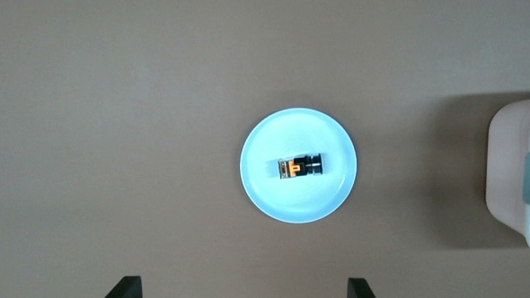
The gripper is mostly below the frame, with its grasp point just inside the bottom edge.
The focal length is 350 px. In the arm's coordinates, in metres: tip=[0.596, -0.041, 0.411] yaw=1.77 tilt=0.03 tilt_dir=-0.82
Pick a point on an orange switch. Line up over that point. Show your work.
Orange switch: at (300, 165)
Going straight down, the gripper lands at: (267, 177)
Offset right in the picture: about 0.052 m
Offset up in the picture: about 0.023 m
Picture right, in the arm's axes = (cos(yaw), sin(yaw)) = (cos(1.77), sin(1.77)) = (-0.198, 0.980)
Picture up, in the arm's axes = (-sin(yaw), cos(yaw)) = (-0.980, -0.198)
Move = offset right * picture right + offset up * picture up = 0.052 * (-0.198, 0.980) + 0.023 * (-0.980, -0.198) = (-0.033, 0.046) m
New position = tip + move = (0.596, -0.041) + (-0.033, 0.046) = (0.563, 0.005) m
Length of the move = sqrt((-0.033)^2 + 0.046^2) = 0.057 m
Lined up before the move (within 0.02 m)? 0.057 >= 0.02, so no
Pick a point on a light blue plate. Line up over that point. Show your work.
Light blue plate: at (273, 193)
Going straight down, the gripper lands at: (267, 177)
Offset right in the picture: about 0.010 m
Offset up in the picture: about -0.027 m
Picture right, in the arm's axes = (cos(yaw), sin(yaw)) = (cos(1.77), sin(1.77)) = (-0.198, 0.980)
Picture up, in the arm's axes = (-sin(yaw), cos(yaw)) = (-0.980, -0.198)
Move = offset right * picture right + offset up * picture up = 0.010 * (-0.198, 0.980) + (-0.027) * (-0.980, -0.198) = (0.024, 0.015) m
New position = tip + move = (0.596, -0.041) + (0.024, 0.015) = (0.620, -0.026) m
Length of the move = sqrt(0.024^2 + 0.015^2) = 0.028 m
Lined up before the move (within 0.02 m)? 0.028 >= 0.02, so no
